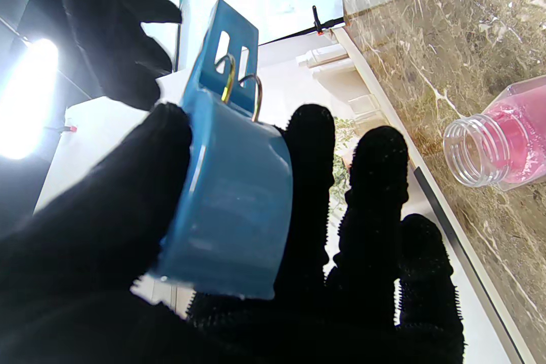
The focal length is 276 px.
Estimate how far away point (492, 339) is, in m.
0.48
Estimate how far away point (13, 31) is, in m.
2.42
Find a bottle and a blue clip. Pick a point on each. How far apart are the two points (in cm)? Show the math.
Bottle: at (516, 139), depth ≈ 16.5 cm
Blue clip: at (229, 192), depth ≈ 7.2 cm
Difference in the image plane ≈ 16.1 cm
Depth difference = 16.5 − 7.2 = 9.3 cm
Distance = √(difference in the image plane² + depth difference²) = √(16.1² + 9.3²) = 18.6 cm
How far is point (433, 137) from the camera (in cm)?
50.3
